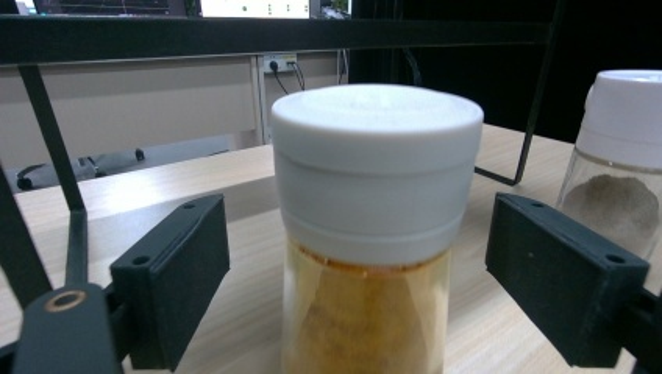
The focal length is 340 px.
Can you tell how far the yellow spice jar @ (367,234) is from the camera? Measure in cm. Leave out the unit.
8.3
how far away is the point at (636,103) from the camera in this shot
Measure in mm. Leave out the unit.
210
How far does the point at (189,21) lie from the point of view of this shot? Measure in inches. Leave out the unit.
5.9
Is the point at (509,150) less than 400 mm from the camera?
nope
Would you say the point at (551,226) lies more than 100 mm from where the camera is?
nope
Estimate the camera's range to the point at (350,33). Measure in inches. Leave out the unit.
7.9
